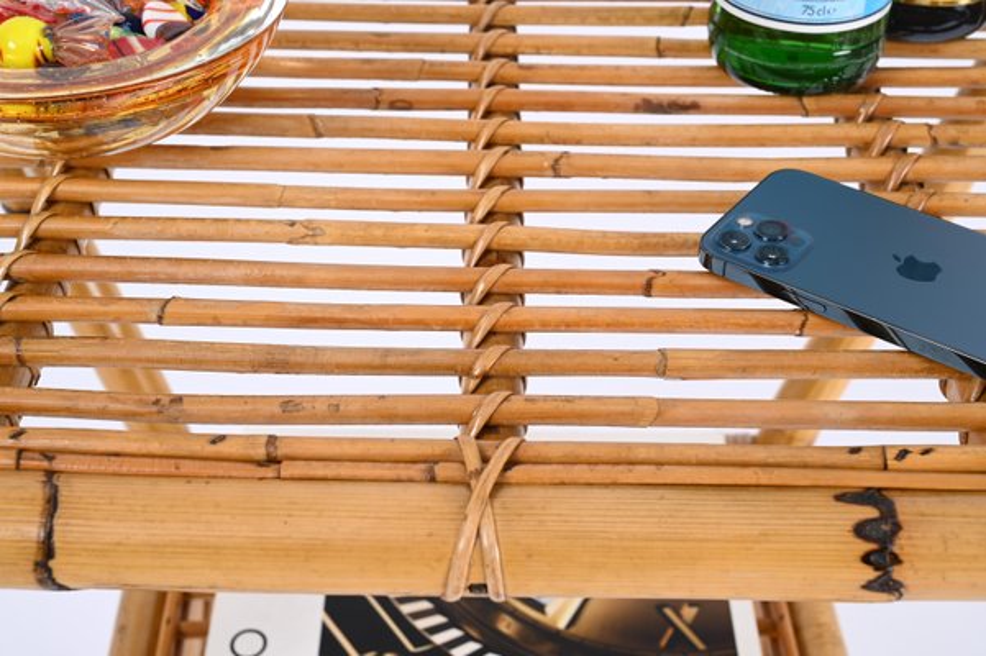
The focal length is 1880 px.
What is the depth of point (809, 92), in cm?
79.8
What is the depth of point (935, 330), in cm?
66.7
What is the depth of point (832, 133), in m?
0.774
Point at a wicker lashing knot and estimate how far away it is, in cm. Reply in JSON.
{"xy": [479, 509], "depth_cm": 62.6}
